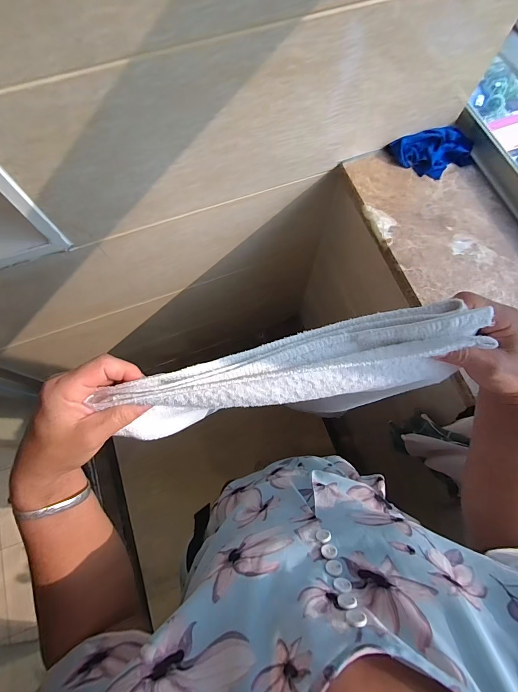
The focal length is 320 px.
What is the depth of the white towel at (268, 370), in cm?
29.8
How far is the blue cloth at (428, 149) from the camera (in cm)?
77.0
